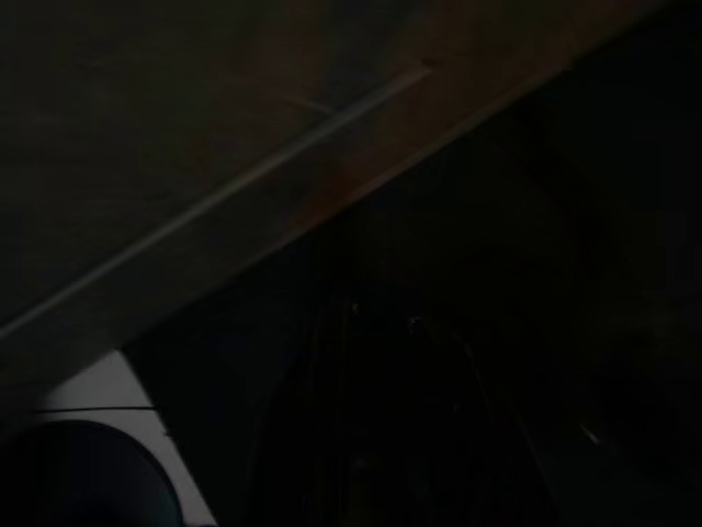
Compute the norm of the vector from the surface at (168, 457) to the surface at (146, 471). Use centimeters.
3.1 centimeters

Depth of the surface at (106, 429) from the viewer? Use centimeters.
60.7 centimeters

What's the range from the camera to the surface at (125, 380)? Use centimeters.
62.1 centimeters

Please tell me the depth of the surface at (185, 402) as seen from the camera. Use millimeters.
621 millimeters

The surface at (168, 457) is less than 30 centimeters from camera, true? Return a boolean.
false

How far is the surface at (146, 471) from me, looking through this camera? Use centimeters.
59.9 centimeters

